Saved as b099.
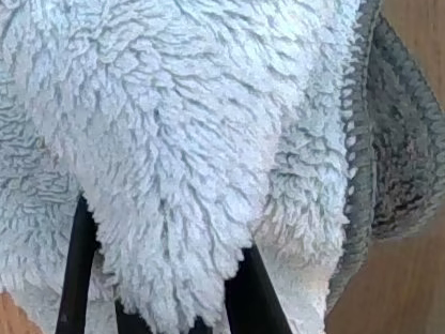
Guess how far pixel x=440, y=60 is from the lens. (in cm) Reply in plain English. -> The scene depth at pixel x=440, y=60 is 48.7cm.
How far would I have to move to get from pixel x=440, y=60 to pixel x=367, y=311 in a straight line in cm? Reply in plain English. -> Pixel x=440, y=60 and pixel x=367, y=311 sit about 18.8cm from each other.
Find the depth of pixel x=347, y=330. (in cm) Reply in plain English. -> The distance from the camera to pixel x=347, y=330 is 54.8cm.
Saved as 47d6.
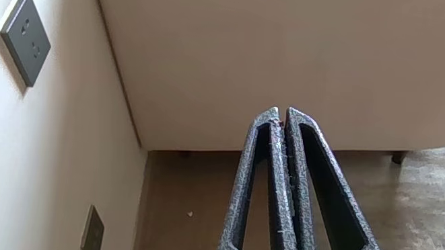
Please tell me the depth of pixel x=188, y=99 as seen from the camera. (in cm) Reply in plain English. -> The photo places pixel x=188, y=99 at a depth of 103.4cm.
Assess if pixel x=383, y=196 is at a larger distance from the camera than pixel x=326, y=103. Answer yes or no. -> yes
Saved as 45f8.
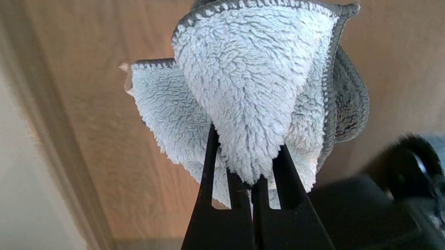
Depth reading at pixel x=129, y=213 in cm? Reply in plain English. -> Pixel x=129, y=213 lies at roughly 63.0cm from the camera.
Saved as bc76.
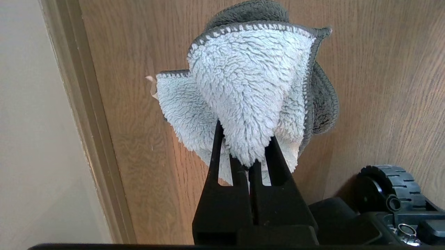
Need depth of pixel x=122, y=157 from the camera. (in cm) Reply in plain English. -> The estimated depth of pixel x=122, y=157 from the camera is 52.6cm.
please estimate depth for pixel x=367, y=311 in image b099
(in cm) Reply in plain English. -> The distance between the camera and pixel x=367, y=311 in image b099 comes out to 54.5cm.
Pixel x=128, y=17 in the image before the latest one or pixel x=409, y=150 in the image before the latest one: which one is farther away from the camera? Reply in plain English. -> Out of pixel x=128, y=17 in the image before the latest one and pixel x=409, y=150 in the image before the latest one, the one further from the camera is pixel x=409, y=150 in the image before the latest one.
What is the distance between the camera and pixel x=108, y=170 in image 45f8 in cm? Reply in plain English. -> Looking through the camera, pixel x=108, y=170 in image 45f8 is about 55.8cm away.
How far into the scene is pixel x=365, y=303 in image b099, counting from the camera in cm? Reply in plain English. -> Pixel x=365, y=303 in image b099 appears at a camera distance of 54.2cm.
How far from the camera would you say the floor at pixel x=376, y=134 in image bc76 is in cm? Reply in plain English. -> The distance between the lens and the floor at pixel x=376, y=134 in image bc76 is 49.8cm.
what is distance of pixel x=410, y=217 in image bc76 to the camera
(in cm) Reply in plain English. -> The camera is separated from pixel x=410, y=217 in image bc76 by 35.6cm.
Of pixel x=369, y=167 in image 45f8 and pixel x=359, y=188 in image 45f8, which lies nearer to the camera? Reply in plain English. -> Of pixel x=369, y=167 in image 45f8 and pixel x=359, y=188 in image 45f8, the one in front from the camera's view is pixel x=359, y=188 in image 45f8.
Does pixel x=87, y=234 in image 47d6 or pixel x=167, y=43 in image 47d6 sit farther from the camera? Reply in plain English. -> Between pixel x=87, y=234 in image 47d6 and pixel x=167, y=43 in image 47d6, the more distant from the lens is pixel x=167, y=43 in image 47d6.
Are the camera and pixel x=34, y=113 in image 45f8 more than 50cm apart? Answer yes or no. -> no
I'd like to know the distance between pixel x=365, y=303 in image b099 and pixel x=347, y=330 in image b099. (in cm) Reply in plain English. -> The distance separating pixel x=365, y=303 in image b099 and pixel x=347, y=330 in image b099 is roughly 2.6cm.
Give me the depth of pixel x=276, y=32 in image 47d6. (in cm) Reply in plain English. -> Pixel x=276, y=32 in image 47d6 lies at roughly 88.4cm from the camera.
